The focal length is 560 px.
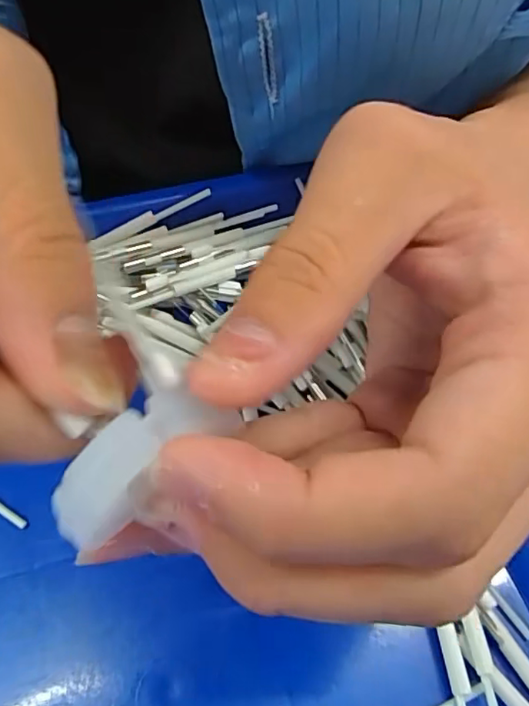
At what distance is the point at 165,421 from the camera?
0.09 m

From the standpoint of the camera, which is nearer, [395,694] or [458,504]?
[458,504]

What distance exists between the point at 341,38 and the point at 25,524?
0.17 meters

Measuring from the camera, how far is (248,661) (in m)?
0.15

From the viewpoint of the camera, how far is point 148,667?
0.15m

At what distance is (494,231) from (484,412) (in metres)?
0.04

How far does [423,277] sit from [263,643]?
11.0 cm

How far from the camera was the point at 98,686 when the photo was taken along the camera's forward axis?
5.89 inches

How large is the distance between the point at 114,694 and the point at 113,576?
0.102 feet

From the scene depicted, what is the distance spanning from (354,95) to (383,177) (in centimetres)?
8.4

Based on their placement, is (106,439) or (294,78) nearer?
(106,439)

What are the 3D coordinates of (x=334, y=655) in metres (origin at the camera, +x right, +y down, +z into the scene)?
(0.019, 0.085, 0.155)

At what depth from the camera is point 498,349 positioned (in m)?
0.10

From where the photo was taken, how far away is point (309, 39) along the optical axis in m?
0.16

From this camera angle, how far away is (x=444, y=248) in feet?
0.38

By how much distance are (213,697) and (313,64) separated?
0.18 m

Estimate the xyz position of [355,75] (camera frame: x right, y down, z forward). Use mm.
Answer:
(27, -82, 170)

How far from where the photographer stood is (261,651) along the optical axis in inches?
6.13

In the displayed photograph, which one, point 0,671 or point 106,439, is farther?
point 0,671

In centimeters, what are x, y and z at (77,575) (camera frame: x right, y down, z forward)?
(-5.6, 6.6, 16.4)

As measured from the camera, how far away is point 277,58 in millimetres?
164
